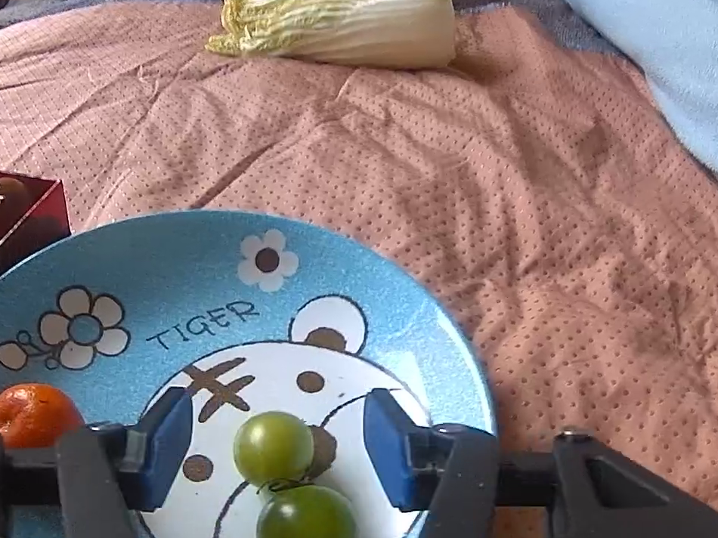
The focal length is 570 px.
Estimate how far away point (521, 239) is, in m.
0.276
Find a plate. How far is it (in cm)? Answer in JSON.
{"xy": [205, 279], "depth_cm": 25.1}
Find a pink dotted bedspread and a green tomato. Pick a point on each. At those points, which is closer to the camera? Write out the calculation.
Pink dotted bedspread: at (431, 136), depth ≈ 34.2 cm
Green tomato: at (274, 446), depth ≈ 17.1 cm
Compare the depths: 17.1 < 34.2
Closer to the camera: green tomato
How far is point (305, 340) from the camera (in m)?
0.233
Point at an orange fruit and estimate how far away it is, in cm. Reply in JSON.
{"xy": [31, 415], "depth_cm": 16.3}
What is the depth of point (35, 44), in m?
0.476
